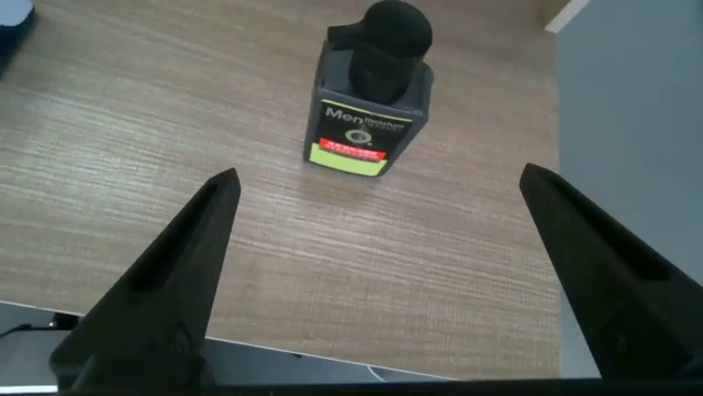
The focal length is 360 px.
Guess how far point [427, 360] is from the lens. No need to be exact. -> 256 mm
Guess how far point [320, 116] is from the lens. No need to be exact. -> 199 mm
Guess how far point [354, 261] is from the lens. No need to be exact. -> 264 mm
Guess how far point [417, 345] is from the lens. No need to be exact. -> 257 mm
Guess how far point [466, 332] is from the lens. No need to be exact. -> 266 mm
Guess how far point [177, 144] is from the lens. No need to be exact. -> 262 mm
